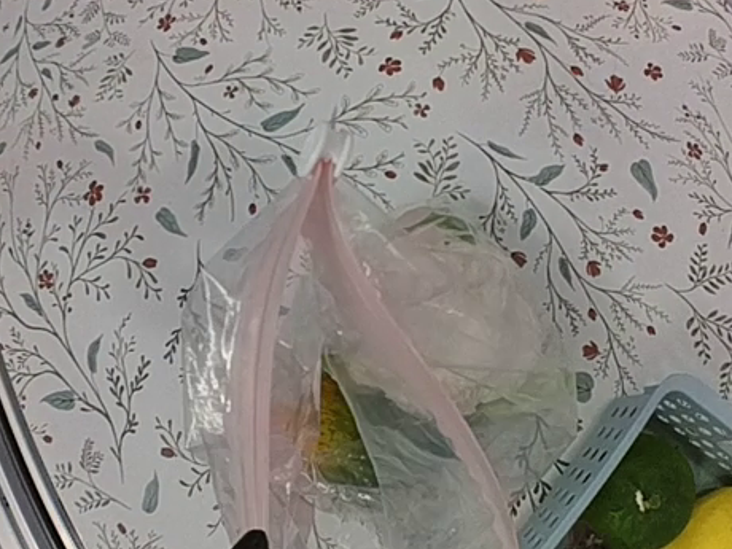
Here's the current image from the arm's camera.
Q: Pixel (x=207, y=11): more than 17 cm from the lens or not?
A: Yes
Q: I'd like the distance from the camera to pixel (x=716, y=503). (Unit: centimetres) Just the number.
A: 26.4
Q: Work out how far pixel (x=368, y=196) is from the camera's viewpoint. (Unit: centimetres) Just the number.
A: 36.7
